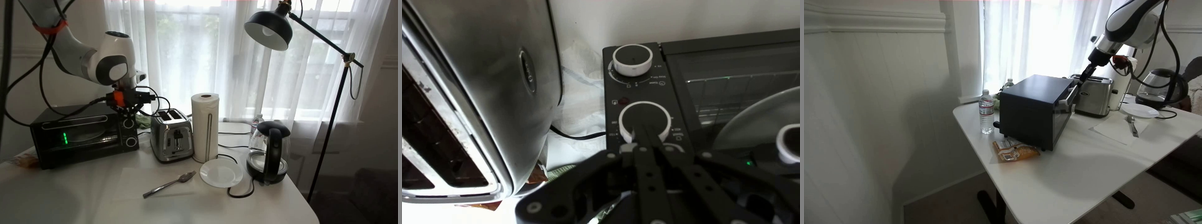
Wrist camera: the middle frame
Could you work out the distance between the surface at (515, 51) and the silver toaster near (505, 67)?
Answer: 2.0 centimetres
What's the camera depth reading for the silver toaster near (505, 67)?
Answer: 16.6 centimetres
Where along the depth axis is the surface at (581, 161), counting from the camera?
Answer: 42.3 centimetres
Order the surface at (515, 51) and the surface at (448, 201) by distance to the camera: which is closest?
Answer: The surface at (515, 51)
Which would the camera see as farther away: the surface at (614, 100) or the surface at (656, 202)?
Answer: The surface at (614, 100)
Report the depth value at the surface at (690, 106).
Answer: 21.3 centimetres
What's the range from the camera to the surface at (464, 56)?
Answer: 13.2 centimetres
Straight-line distance, the surface at (690, 106) to the surface at (464, 56)?
Answer: 18.4 centimetres
